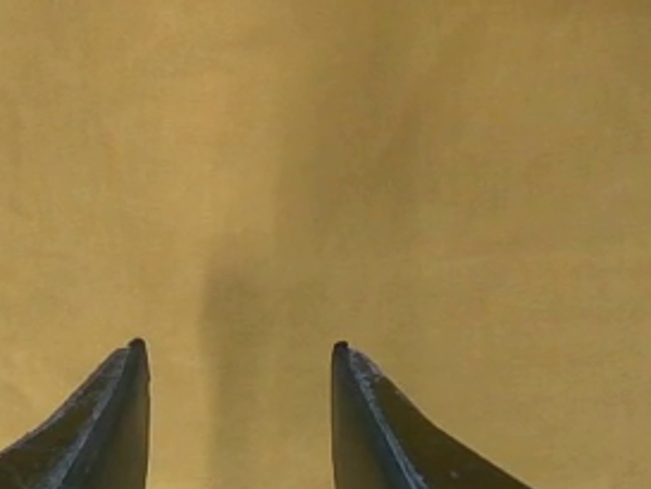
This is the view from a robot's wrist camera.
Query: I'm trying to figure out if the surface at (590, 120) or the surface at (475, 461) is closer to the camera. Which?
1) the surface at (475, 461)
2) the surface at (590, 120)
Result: 1
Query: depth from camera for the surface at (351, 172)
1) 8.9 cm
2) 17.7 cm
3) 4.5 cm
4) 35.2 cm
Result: 2
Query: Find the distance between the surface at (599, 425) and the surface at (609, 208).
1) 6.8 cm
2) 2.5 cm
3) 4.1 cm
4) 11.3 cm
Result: 3
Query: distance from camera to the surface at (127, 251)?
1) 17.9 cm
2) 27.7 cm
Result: 1
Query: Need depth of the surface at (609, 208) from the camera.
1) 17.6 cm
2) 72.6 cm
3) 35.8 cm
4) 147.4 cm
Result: 1
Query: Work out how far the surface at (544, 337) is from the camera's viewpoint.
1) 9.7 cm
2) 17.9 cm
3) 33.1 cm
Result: 2
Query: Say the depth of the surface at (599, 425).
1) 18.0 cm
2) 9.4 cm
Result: 1
